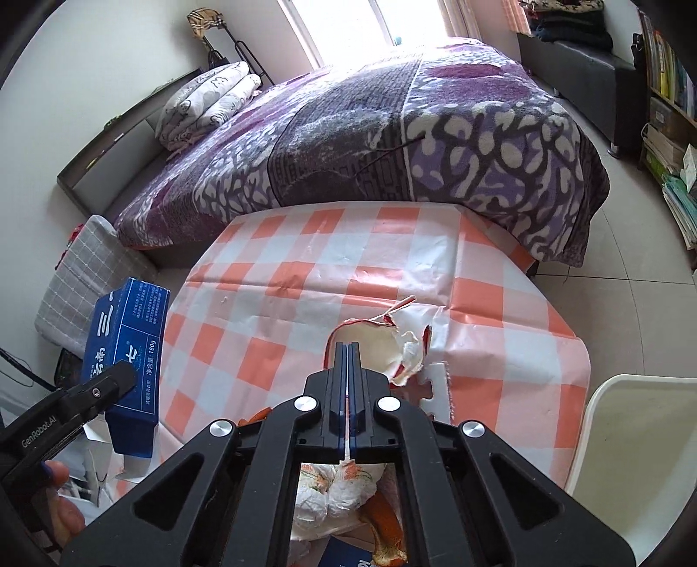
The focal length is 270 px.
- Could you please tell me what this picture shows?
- A black gripper is held over a table with a checked cover and some clutter on it, in a bedroom with a bed behind.
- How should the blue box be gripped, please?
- Gently by its sides, without crushing it.
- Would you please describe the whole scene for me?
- This is a bedroom seen from above a table with an orange and white checked cover, where a torn, cup-like container and some crumpled white items lie near the black gripper. A hand holds the device at the left, near a blue box with white printing, and a pale bin stands at the right. Behind the table are a bed with a patterned purple and grey cover, a bright window and a shelf of books.
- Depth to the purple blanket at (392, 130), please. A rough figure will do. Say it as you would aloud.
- Three hundred forty-six millimetres
